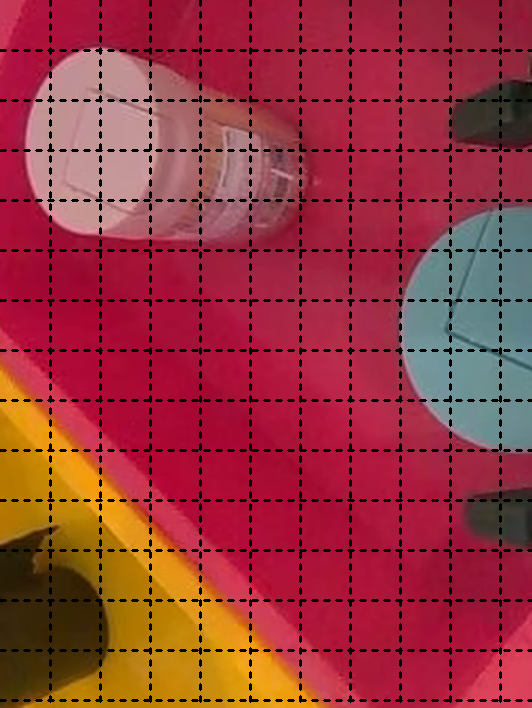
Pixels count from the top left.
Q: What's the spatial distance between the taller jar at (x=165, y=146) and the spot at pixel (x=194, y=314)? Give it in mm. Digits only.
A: 101
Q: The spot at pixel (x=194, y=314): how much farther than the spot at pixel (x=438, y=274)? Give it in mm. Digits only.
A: 138
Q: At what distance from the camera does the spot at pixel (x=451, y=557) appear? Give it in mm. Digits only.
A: 259
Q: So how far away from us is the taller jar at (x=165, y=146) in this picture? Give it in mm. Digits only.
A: 212
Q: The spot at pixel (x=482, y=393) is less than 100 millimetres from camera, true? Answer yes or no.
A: no
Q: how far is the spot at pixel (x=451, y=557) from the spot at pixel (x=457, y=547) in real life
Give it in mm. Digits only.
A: 4
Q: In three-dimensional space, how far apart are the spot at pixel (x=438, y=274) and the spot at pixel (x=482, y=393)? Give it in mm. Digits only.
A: 26
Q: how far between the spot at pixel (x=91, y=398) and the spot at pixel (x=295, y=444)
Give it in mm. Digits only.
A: 72
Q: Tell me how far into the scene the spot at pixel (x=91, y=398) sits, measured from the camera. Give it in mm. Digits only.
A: 257
